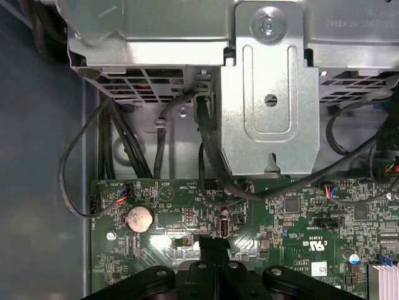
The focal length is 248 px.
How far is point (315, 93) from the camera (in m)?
0.120
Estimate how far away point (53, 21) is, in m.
0.112
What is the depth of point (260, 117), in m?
0.119
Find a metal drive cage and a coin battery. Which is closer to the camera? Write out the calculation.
Metal drive cage: at (268, 93), depth ≈ 11.9 cm
Coin battery: at (138, 218), depth ≈ 19.2 cm
Depths: 11.9 < 19.2
Closer: metal drive cage
